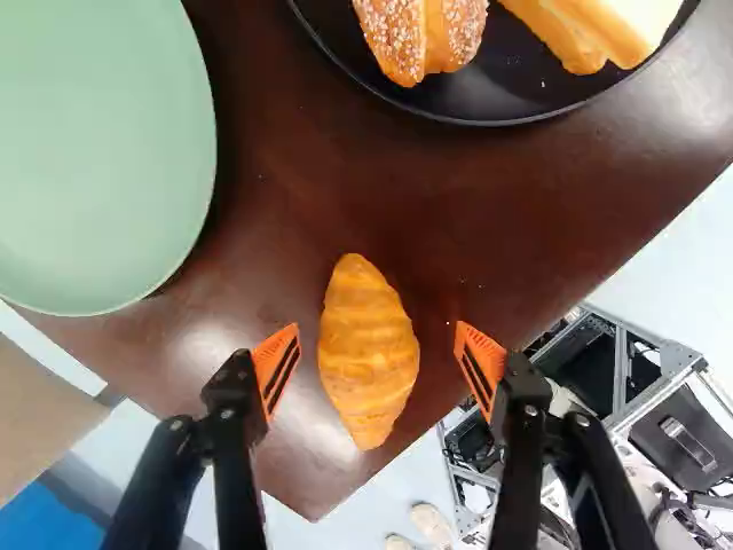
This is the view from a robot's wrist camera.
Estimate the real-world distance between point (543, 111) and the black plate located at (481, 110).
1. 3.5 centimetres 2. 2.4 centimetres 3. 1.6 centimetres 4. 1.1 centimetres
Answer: 1.
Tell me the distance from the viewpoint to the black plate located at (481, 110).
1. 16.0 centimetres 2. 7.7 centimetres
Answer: 1.
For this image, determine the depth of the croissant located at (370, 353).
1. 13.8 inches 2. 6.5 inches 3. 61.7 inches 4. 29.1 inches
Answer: 2.
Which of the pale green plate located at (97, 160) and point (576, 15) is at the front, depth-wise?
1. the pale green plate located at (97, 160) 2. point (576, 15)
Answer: 2.
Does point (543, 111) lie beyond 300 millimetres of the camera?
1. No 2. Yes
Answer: 1.
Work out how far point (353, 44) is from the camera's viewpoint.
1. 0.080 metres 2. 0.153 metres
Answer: 2.
